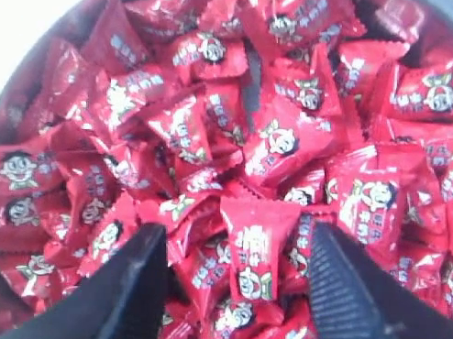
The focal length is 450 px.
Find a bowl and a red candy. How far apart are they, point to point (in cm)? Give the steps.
Bowl: at (419, 6), depth ≈ 17.4 cm
Red candy: at (259, 224), depth ≈ 16.9 cm
Difference in the image plane ≈ 10.2 cm
Depth difference = 17.4 - 16.9 = 0.5 cm
Total distance = sqrt(difference in the image plane^2 + depth difference^2) = sqrt(10.2^2 + 0.5^2) = 10.2 cm
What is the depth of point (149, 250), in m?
0.097
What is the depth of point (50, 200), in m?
0.194
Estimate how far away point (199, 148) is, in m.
0.180
